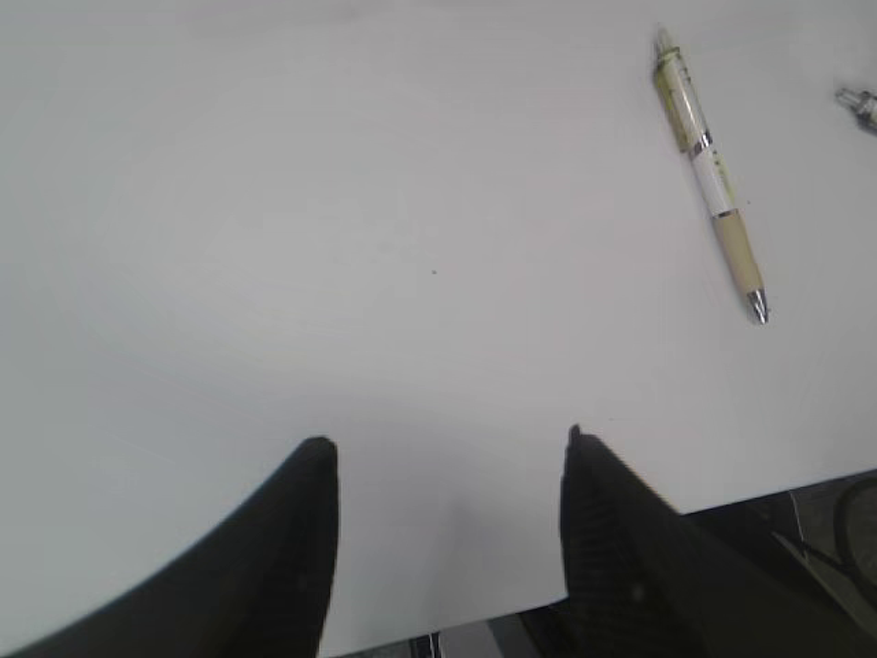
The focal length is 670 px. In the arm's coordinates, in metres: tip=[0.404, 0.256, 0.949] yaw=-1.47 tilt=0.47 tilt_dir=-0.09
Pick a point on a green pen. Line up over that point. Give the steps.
Green pen: at (711, 170)
Where the gripper would land: (406, 414)
Gap right in the picture: about 0.143 m
Gap up in the picture: about 0.114 m
Picture right, in the arm's axes = (cos(yaw), sin(yaw)) = (cos(-1.47), sin(-1.47)) = (0.101, -0.995)
Picture up, in the arm's axes = (-sin(yaw), cos(yaw)) = (0.995, 0.101)
Move = gap right * picture right + gap up * picture up = 0.143 * (0.101, -0.995) + 0.114 * (0.995, 0.101) = (0.128, -0.131) m
Goal = tip + move = (0.404, 0.256) + (0.128, -0.131) = (0.532, 0.125) m
Length of the move = sqrt(0.128^2 + (-0.131)^2) = 0.183 m
Lined up before the move (within 0.02 m)? 0.183 >= 0.02, so no
